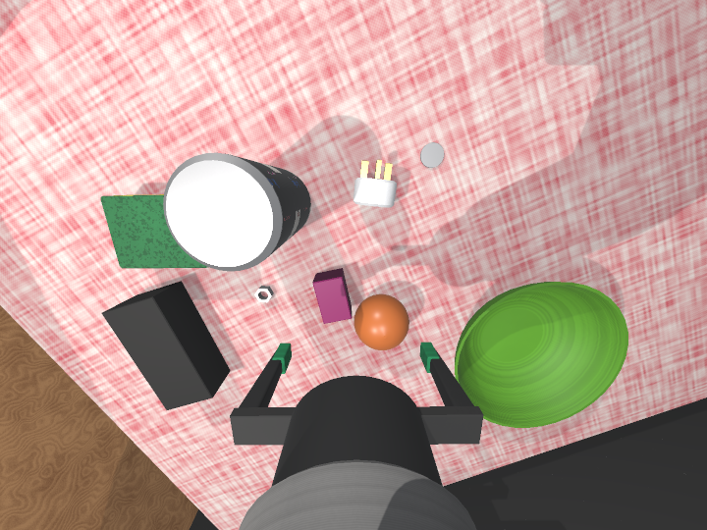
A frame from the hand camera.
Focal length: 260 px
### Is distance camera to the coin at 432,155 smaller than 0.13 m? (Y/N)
N

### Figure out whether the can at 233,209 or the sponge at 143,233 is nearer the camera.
the can

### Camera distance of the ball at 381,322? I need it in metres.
0.239 m

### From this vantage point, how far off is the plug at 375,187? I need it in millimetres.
218 mm

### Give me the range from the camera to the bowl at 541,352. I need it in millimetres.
308 mm

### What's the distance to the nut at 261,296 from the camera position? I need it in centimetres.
28.4 cm

